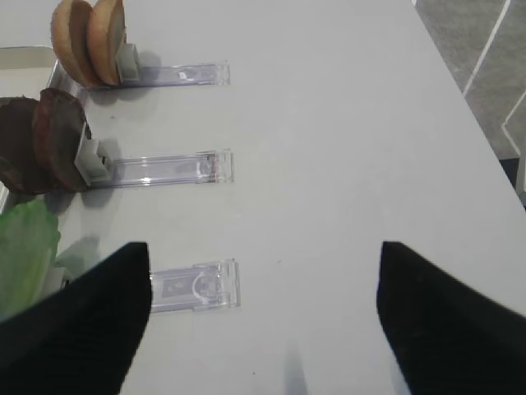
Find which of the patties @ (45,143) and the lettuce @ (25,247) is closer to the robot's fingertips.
The lettuce
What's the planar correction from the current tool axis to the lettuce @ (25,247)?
Left by 16.2 cm; down by 7.2 cm
